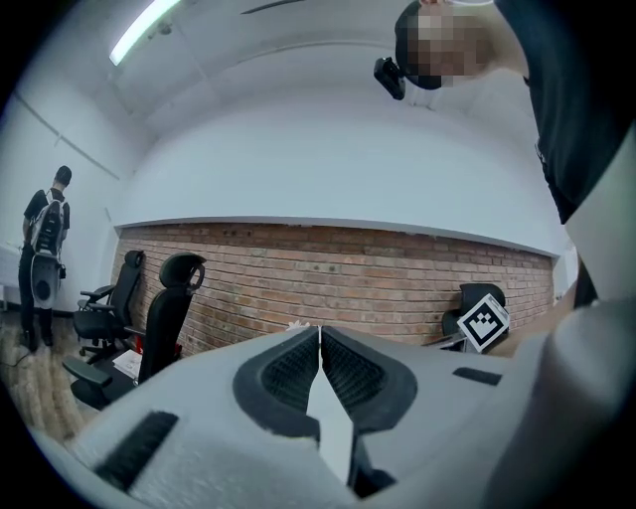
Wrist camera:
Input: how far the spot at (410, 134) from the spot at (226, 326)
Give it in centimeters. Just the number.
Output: 182.0
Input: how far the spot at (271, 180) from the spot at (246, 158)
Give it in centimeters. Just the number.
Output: 34.9
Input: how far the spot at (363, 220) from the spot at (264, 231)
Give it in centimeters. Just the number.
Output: 59.3
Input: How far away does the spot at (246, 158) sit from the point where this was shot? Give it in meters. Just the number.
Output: 0.913
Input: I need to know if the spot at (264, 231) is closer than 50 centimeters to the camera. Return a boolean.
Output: False
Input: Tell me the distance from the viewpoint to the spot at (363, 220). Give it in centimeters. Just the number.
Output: 70.3
